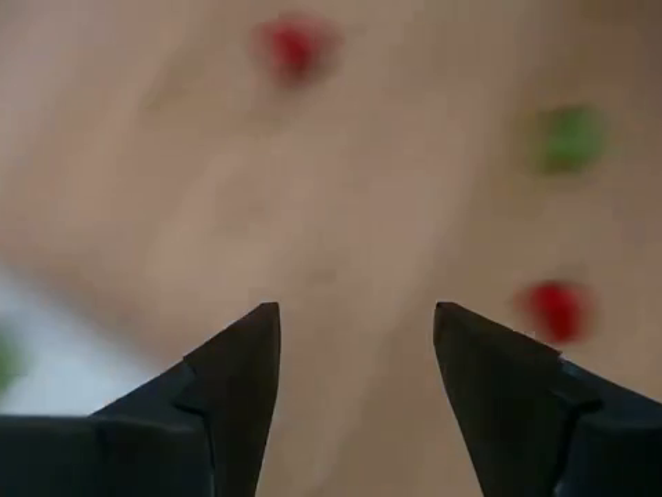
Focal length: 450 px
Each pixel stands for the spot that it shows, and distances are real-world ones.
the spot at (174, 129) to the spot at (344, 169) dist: 0.100 meters
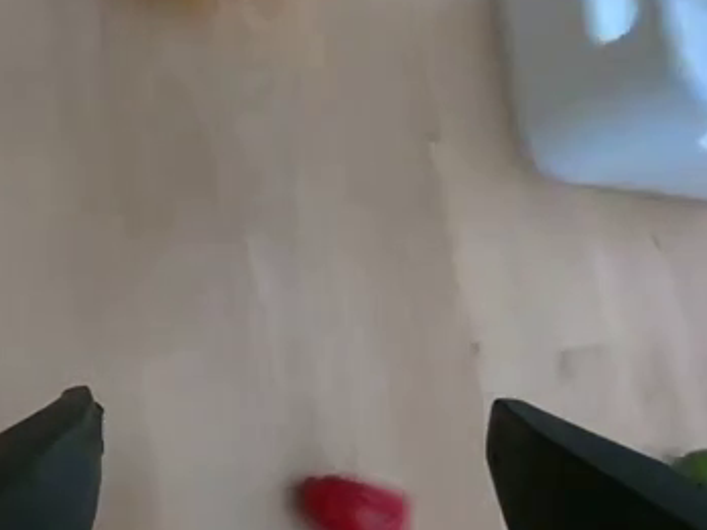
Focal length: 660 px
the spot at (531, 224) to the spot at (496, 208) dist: 0.020 meters
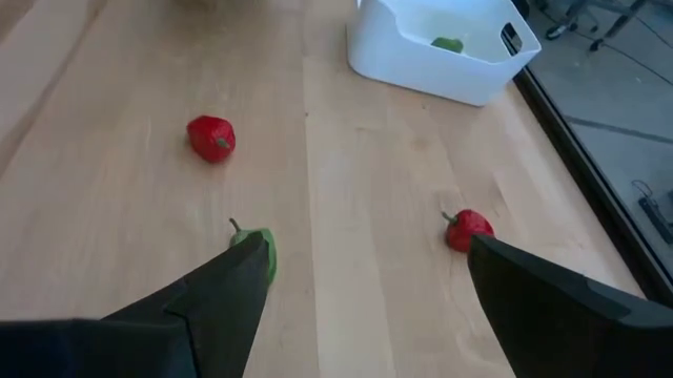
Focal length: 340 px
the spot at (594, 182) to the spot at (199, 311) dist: 0.413 meters
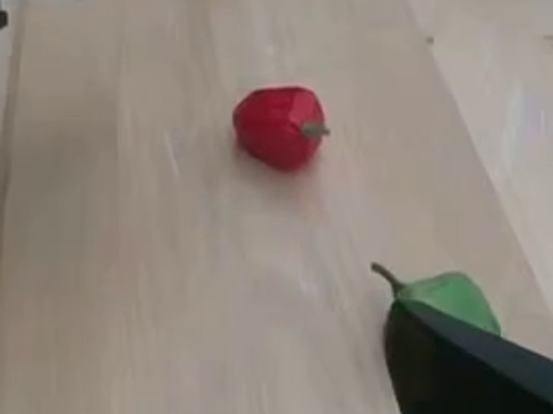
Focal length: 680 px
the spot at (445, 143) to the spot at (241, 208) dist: 0.084 meters
